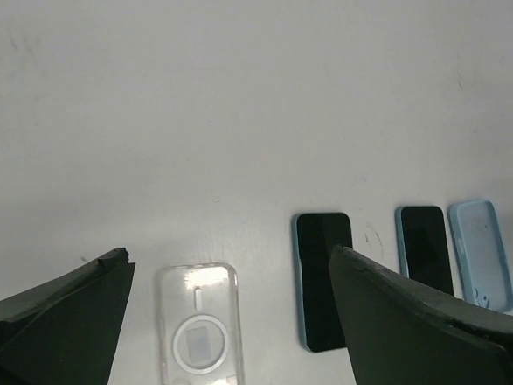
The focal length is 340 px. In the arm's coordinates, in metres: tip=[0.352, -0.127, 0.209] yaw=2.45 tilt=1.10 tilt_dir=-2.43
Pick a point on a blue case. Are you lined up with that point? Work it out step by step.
Blue case: at (474, 225)
Going straight down, the gripper lands at: (174, 268)
Error right in the picture ≈ 0.375 m
Error up in the picture ≈ 0.060 m
Picture right, in the arm's axes = (cos(yaw), sin(yaw)) = (cos(2.45), sin(2.45)) = (-0.770, 0.638)
Picture up, in the arm's axes = (-sin(yaw), cos(yaw)) = (-0.638, -0.770)
Move = error right × picture right + error up × picture up = 0.375 × (-0.770, 0.638) + 0.060 × (-0.638, -0.770) = (-0.327, 0.193) m
Goal = tip + move = (0.352, -0.127) + (-0.327, 0.193) = (0.025, 0.066) m
Distance to move = √((-0.327)² + 0.193²) = 0.380 m
Lined up (within 0.02 m)? 0.380 ≥ 0.02, so no
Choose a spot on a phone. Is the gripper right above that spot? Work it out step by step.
Phone: at (317, 231)
Going straight down, the gripper lands at: (174, 268)
Error right in the picture ≈ 0.152 m
Error up in the picture ≈ 0.043 m
Picture right, in the arm's axes = (cos(yaw), sin(yaw)) = (cos(2.45), sin(2.45)) = (-0.770, 0.638)
Picture up, in the arm's axes = (-sin(yaw), cos(yaw)) = (-0.638, -0.770)
Move = error right × picture right + error up × picture up = 0.152 × (-0.770, 0.638) + 0.043 × (-0.638, -0.770) = (-0.144, 0.064) m
Goal = tip + move = (0.352, -0.127) + (-0.144, 0.064) = (0.208, -0.063) m
Distance to move = √((-0.144)² + 0.064²) = 0.158 m
Lined up (within 0.02 m)? 0.158 ≥ 0.02, so no
